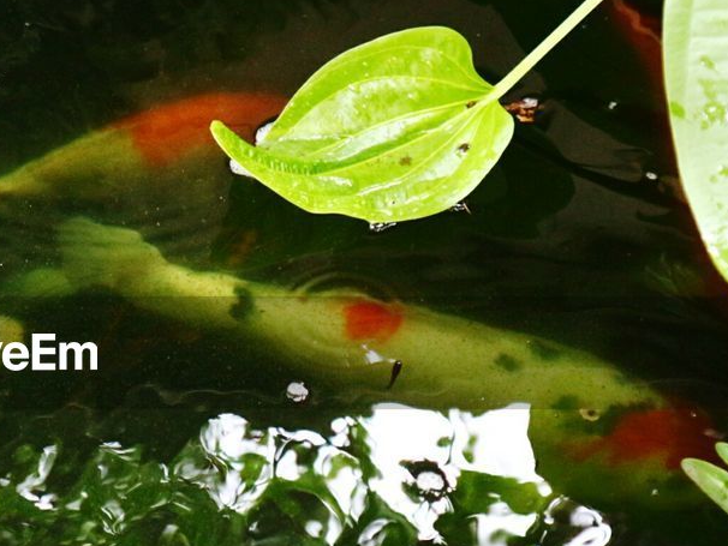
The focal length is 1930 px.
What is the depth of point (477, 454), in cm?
101.1
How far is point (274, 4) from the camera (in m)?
1.17
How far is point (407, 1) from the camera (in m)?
1.16
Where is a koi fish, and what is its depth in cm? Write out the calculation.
Position in the image: (430, 357)
Edges: (61, 241), (711, 444)
Apparent span = √((711 − 61)² + (444 − 241)²) = 681 px
Actual span ≈ 36.7 cm
Depth = focal length × actual span / apparent span = 1930 × 36.7 / 681 = 104.0 cm
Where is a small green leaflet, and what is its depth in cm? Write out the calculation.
Position in the image: (382, 131)
Edges: (244, 168), (496, 101)
Apparent span = √((496 − 244)² + (168 − 101)²) = 261 px
Actual span ≈ 13.1 cm
Depth = focal length × actual span / apparent span = 1930 × 13.1 / 261 = 96.9 cm
